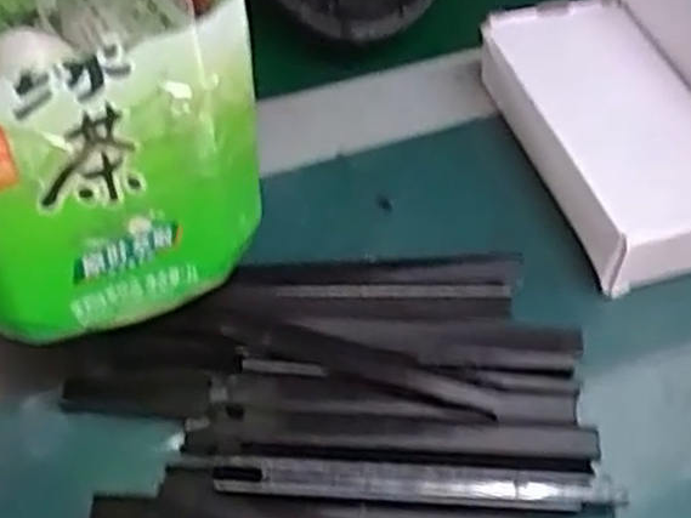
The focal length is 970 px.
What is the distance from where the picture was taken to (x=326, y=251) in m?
0.366

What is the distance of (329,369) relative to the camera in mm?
322

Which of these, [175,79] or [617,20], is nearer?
[175,79]

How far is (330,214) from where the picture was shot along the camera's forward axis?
378mm

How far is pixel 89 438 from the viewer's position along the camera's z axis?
32.4 cm

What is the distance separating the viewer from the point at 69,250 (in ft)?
0.907

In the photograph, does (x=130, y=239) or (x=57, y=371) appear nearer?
(x=130, y=239)

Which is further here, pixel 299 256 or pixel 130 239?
pixel 299 256

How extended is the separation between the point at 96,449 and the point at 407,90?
0.207 m

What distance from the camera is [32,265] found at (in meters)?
0.276

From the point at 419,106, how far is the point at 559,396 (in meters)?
0.157

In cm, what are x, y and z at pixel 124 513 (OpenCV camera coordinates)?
(-6.8, 7.8, 30.4)

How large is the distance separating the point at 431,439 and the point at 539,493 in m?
0.036

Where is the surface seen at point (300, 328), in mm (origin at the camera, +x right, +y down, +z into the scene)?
(-15, 23, 333)

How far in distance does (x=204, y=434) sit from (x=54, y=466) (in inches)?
1.94

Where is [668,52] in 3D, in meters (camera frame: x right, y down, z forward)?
(0.133, -0.085, 0.397)

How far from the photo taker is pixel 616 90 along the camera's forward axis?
40.1 cm

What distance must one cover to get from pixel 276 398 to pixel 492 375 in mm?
73

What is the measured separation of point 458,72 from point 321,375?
178 millimetres

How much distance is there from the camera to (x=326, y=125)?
0.419m

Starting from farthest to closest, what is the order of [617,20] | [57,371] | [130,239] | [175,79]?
[617,20]
[57,371]
[130,239]
[175,79]

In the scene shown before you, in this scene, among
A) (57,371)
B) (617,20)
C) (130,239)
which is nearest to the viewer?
(130,239)

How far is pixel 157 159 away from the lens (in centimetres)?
27.0
